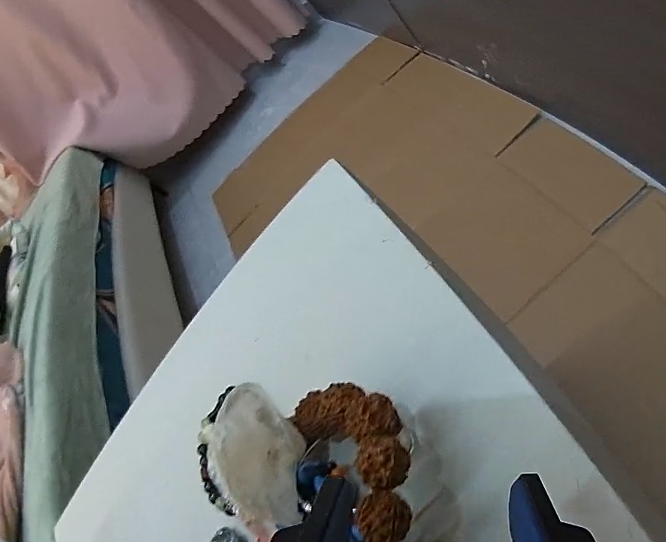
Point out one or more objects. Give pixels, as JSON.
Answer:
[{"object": "brown seed bracelet", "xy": [376, 455]}]

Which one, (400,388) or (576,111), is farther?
(576,111)

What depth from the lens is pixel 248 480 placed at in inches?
5.71

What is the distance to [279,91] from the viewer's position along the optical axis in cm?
143.7

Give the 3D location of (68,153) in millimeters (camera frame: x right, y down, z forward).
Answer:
(-797, -385, 1202)

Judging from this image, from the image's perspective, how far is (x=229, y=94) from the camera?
148.3cm

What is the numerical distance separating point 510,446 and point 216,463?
0.10m

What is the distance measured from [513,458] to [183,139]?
153.1 centimetres

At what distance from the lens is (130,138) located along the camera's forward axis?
136.2cm

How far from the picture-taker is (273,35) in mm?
1473

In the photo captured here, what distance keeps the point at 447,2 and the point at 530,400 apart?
80.7 cm

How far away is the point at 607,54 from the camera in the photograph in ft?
1.52

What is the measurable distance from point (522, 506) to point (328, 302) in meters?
0.15

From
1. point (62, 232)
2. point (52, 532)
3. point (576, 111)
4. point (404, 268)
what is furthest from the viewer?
point (62, 232)

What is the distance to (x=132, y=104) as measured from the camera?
4.352 ft

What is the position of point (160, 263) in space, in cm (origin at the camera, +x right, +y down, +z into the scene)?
(-44.1, -3.6, 113.1)

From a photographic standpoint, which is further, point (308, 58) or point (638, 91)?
point (308, 58)

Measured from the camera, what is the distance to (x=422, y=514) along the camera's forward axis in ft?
0.47
